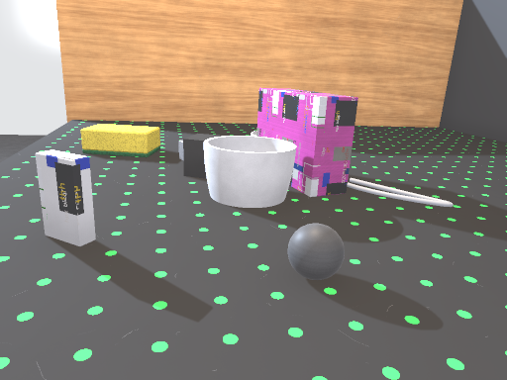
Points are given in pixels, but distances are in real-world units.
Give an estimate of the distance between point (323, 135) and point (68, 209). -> approximately 273 mm
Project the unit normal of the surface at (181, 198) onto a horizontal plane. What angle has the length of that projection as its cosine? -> approximately 90 degrees
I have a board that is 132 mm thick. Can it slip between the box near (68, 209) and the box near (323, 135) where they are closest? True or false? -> true
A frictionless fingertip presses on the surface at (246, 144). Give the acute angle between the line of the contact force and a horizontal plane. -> approximately 3 degrees
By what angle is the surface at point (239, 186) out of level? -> approximately 81 degrees
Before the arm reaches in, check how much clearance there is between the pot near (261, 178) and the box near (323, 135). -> approximately 16 mm
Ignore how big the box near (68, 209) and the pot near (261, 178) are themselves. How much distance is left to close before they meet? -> approximately 134 mm
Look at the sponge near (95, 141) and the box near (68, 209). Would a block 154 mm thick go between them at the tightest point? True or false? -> true
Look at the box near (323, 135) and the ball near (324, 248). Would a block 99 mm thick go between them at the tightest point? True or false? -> true
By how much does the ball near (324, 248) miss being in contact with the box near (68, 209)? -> approximately 159 mm
